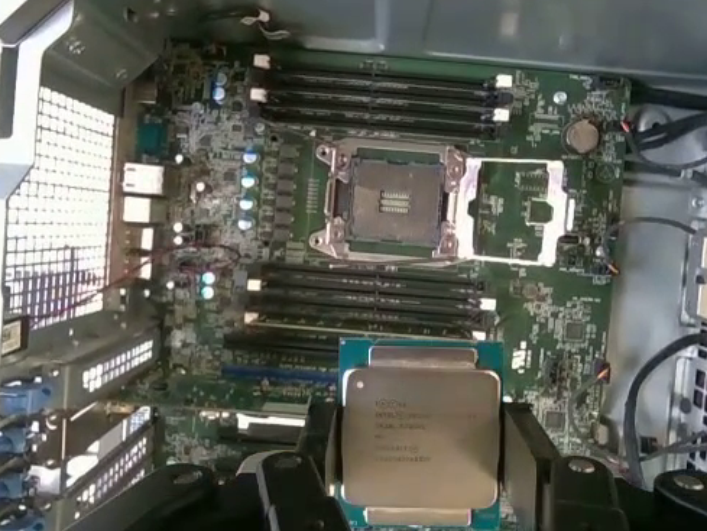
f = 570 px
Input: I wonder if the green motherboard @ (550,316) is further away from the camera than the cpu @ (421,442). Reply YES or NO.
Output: YES
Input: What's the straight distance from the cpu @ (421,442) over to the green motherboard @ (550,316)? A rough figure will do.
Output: About 23 cm
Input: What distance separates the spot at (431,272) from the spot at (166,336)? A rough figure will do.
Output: About 17 cm
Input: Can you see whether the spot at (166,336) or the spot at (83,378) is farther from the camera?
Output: The spot at (166,336)
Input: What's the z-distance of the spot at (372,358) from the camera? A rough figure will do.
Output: About 16 cm
